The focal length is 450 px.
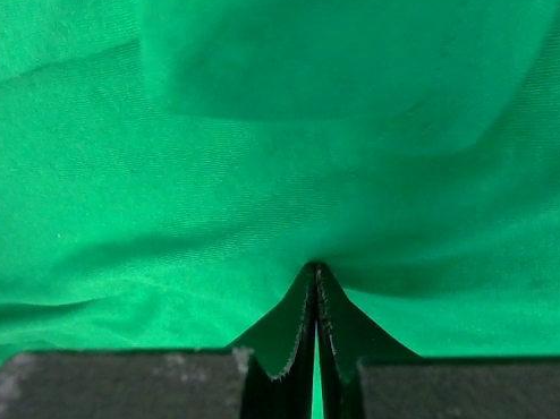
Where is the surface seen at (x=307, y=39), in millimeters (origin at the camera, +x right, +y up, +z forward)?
(6, 37, 96)

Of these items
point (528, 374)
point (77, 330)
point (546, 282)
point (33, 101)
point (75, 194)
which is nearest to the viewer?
point (528, 374)

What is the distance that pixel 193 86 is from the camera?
116mm

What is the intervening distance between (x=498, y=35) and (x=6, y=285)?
0.238 metres

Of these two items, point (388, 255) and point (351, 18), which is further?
point (388, 255)

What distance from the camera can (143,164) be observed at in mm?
140

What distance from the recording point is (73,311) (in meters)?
0.223

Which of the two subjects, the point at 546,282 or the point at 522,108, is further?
the point at 546,282

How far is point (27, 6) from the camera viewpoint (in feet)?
0.383

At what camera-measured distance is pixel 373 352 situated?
0.079 meters

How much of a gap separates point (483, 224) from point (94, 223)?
13.3cm

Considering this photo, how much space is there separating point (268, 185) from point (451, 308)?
68mm

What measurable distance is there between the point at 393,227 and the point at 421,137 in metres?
0.029

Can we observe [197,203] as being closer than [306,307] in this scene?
No

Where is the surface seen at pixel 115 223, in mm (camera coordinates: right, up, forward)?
(-58, -5, 163)

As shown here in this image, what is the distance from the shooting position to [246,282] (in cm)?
16.1

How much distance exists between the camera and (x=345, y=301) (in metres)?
0.109

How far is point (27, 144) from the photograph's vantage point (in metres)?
0.153

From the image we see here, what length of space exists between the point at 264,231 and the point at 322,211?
22mm

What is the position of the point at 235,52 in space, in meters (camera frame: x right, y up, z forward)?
(-0.010, 0.036, 0.105)

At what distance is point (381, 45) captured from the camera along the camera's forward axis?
0.092 m

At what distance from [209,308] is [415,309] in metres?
0.082

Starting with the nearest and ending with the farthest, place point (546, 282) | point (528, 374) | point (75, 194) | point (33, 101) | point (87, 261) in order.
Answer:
point (528, 374) → point (546, 282) → point (33, 101) → point (75, 194) → point (87, 261)
